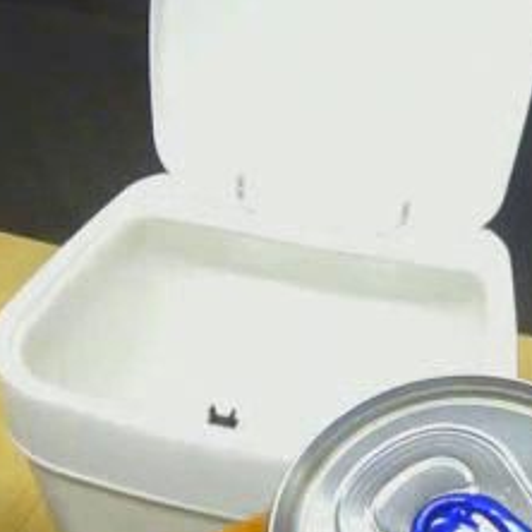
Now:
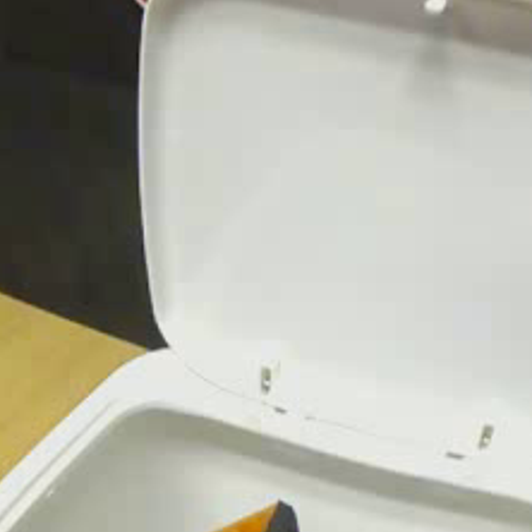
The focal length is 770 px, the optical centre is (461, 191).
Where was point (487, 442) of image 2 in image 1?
[406, 219]
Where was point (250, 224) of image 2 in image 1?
[231, 62]
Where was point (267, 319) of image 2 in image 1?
[242, 144]
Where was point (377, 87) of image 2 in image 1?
out of view
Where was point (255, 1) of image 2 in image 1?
out of view
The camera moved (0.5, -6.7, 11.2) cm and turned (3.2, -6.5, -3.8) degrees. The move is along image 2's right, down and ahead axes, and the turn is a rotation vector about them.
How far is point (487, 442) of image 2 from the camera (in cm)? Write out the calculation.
Match in image 1: (406, 219)
Lens distortion: too large to triangulate
Depth ≈ 26.0 cm
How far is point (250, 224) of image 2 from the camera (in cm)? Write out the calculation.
Match in image 1: (231, 62)
Lens distortion: too large to triangulate
Depth ≈ 24.6 cm
